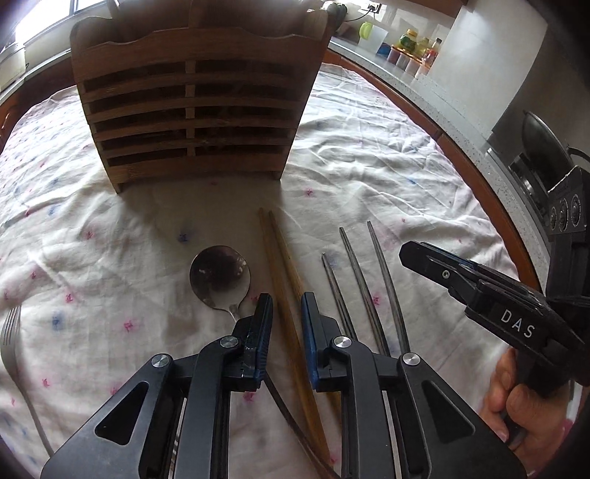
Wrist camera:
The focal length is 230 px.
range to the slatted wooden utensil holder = 0.105 m.
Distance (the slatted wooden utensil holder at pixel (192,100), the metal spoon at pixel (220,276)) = 0.103 m.
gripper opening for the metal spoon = 0.035 m.
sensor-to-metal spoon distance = 0.118 m.
